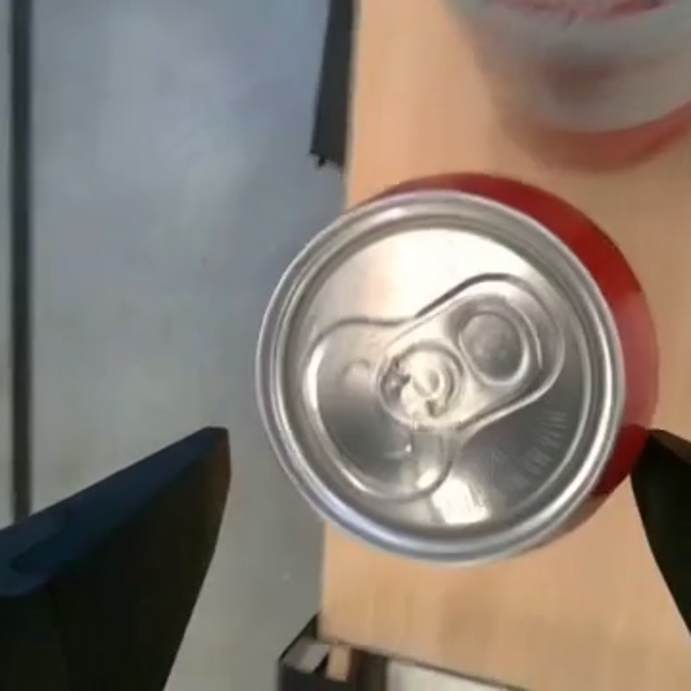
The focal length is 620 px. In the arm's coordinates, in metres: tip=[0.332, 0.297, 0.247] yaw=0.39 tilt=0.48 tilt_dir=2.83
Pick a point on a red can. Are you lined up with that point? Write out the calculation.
Red can: pixel (455, 375)
Going straight down, the gripper lands at: (431, 459)
Gap right in the image: about 0.009 m
Gap up in the image: about 0.017 m
Image right, in the arm's axes = (cos(yaw), sin(yaw)) = (cos(0.39), sin(0.39)) = (0.925, 0.380)
Image up, in the arm's axes = (-sin(yaw), cos(yaw)) = (-0.380, 0.925)
Move = gap right * image right + gap up * image up = 0.009 * (0.925, 0.380) + 0.017 * (-0.380, 0.925) = (0.002, 0.019) m
Target = tip + move = (0.332, 0.297) + (0.002, 0.019) = (0.334, 0.316) m
Length of the move = sqrt(0.002^2 + 0.019^2) = 0.019 m
Lined up (within 0.02 m)? 0.019 < 0.02, so yes
